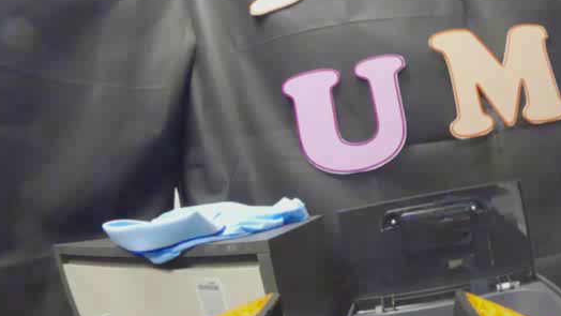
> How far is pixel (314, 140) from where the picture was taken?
891 mm.
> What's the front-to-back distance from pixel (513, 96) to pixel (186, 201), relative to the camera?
251 mm.
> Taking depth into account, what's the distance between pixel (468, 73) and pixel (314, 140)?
440 mm.
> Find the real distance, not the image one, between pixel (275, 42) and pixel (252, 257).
774 mm.
